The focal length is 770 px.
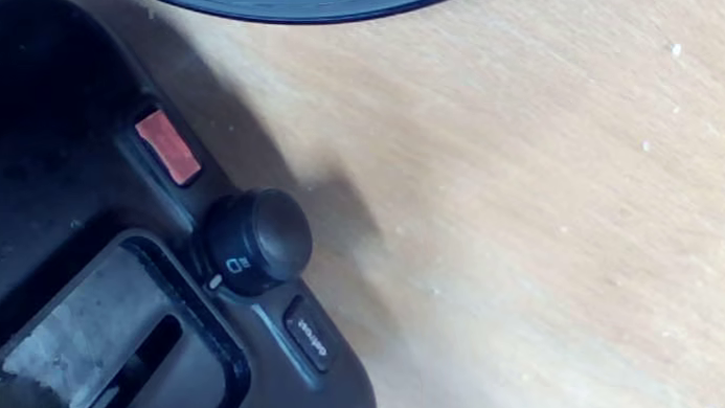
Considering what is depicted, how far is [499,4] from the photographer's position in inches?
10.41

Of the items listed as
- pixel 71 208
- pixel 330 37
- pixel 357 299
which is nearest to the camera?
pixel 71 208

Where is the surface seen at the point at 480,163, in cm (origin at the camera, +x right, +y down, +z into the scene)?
(4.5, -1.5, 29.8)

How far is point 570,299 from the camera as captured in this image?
316 mm

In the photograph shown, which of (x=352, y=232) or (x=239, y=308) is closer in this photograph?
(x=239, y=308)

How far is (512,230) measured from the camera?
30.8 centimetres

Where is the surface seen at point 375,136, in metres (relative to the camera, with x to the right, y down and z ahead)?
(0.005, -0.027, 0.309)

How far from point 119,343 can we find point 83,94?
3.37 inches

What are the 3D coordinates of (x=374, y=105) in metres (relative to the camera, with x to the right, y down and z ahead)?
(0.004, -0.038, 0.301)

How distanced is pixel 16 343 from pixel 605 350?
22.7cm

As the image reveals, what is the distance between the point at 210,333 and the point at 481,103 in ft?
0.417

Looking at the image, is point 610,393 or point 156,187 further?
point 610,393

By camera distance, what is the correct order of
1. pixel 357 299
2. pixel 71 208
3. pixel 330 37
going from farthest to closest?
1. pixel 357 299
2. pixel 330 37
3. pixel 71 208

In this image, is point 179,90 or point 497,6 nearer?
point 497,6

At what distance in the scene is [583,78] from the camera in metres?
0.267

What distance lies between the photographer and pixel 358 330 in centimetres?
36.8

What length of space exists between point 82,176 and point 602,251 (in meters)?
0.191

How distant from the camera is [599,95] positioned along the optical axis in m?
0.268

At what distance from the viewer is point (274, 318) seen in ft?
0.940

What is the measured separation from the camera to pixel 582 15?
0.843 feet

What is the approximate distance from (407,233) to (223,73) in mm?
102

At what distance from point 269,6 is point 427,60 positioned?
0.196 feet

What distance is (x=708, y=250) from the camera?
0.283m
